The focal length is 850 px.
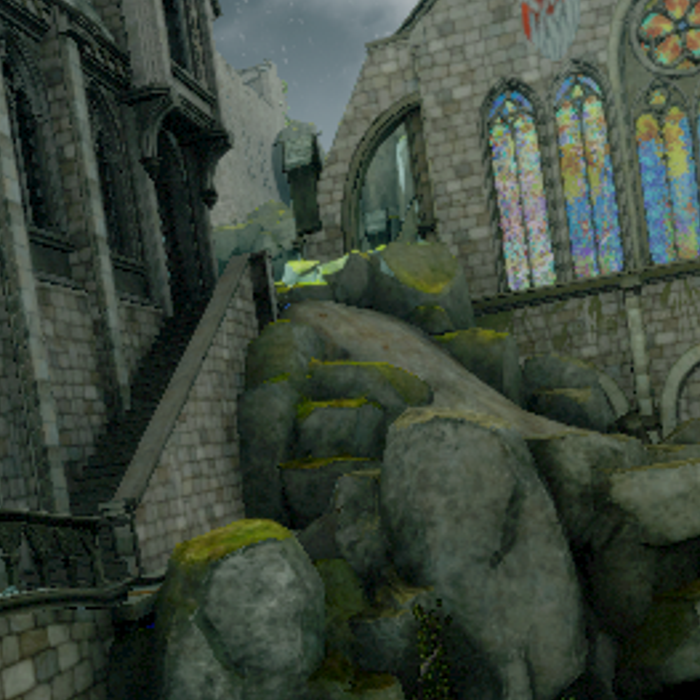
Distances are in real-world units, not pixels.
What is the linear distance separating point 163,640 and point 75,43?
14.5 metres

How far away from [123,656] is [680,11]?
43.5 metres

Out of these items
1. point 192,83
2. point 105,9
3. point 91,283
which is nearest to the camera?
point 91,283

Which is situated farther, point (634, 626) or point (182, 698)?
point (634, 626)

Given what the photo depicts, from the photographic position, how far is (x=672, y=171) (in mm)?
63016

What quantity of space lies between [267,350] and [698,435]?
10.3 metres

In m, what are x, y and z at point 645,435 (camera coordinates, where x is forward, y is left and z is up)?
(26.46, -9.07, -2.80)

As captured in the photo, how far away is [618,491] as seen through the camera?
1435 centimetres

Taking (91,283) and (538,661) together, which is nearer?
(538,661)

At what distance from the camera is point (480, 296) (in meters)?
29.8

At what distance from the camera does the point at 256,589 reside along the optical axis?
41.2ft

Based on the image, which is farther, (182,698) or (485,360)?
(485,360)

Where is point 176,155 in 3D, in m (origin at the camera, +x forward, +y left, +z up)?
(26.68, 5.23, 5.58)

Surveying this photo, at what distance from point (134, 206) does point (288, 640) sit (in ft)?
47.1

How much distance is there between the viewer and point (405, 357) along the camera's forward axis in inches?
908

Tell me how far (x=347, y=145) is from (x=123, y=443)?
53.8ft

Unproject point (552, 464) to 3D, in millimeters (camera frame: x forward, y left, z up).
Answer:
(14846, -3515, -2085)

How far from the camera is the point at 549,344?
28.8 meters

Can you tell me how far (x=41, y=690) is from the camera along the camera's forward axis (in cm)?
1084

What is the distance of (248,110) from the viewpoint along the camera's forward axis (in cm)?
6554

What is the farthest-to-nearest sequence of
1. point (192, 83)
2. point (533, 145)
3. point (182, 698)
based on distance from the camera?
1. point (533, 145)
2. point (192, 83)
3. point (182, 698)

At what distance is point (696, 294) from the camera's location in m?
27.8

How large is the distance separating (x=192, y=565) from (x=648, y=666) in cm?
768
